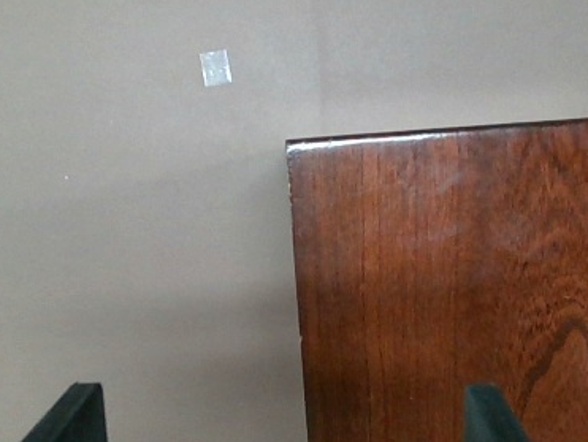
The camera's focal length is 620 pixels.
**Tell me how far it is between the spot at (509, 75) and the spot at (327, 407). (in mm) Leave out the unit.**
353

**Which has the lower depth value, the spot at (327, 407) or the spot at (509, 75)?**
spot at (327, 407)

**Range to the spot at (400, 240)? (in mm) Leave out the unit.**
348

**What's the camera depth reading for the spot at (528, 428)? (in mm) Leave out the unit.**
360

